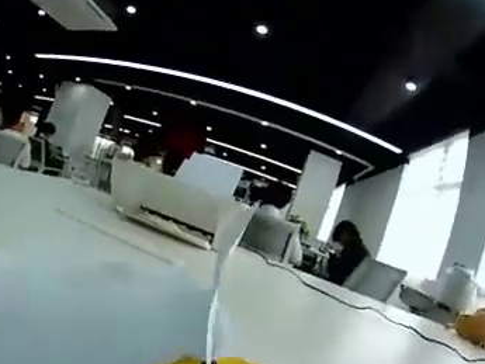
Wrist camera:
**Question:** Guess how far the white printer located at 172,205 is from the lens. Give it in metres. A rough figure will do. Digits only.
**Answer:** 0.8

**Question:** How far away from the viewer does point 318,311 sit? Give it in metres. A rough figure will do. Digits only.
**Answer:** 0.5

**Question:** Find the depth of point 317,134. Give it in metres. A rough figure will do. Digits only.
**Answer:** 5.3

